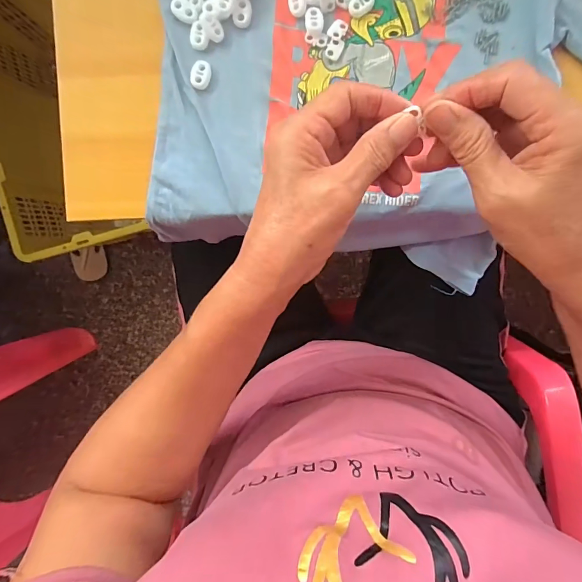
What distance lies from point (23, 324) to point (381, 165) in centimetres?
97.5

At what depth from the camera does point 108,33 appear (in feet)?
0.979

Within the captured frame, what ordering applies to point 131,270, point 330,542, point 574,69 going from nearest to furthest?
1. point 330,542
2. point 574,69
3. point 131,270

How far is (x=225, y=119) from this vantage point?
11.51 inches

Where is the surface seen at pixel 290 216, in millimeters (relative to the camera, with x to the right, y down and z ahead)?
(0, -41, 190)

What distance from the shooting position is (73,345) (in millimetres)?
849

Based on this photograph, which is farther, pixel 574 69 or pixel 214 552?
pixel 574 69

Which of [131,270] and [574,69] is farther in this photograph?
[131,270]

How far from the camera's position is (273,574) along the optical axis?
18.0 centimetres

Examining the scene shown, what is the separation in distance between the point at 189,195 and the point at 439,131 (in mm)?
205

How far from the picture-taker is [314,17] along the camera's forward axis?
0.891ft

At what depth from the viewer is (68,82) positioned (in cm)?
29.6

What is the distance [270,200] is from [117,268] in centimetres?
77.5

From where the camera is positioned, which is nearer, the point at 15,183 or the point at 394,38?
the point at 394,38

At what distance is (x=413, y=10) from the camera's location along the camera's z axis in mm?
268

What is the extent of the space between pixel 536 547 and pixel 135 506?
239 mm

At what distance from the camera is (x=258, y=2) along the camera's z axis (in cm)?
27.8

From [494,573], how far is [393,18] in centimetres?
37.0

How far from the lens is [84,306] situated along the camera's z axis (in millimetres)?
883

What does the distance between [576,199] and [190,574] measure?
0.256 m

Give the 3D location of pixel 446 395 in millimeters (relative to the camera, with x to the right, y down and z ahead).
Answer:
(154, 100, 353)

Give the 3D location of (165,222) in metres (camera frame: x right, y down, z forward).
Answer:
(-0.106, -0.061, 0.312)

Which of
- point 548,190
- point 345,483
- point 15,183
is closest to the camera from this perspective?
point 548,190
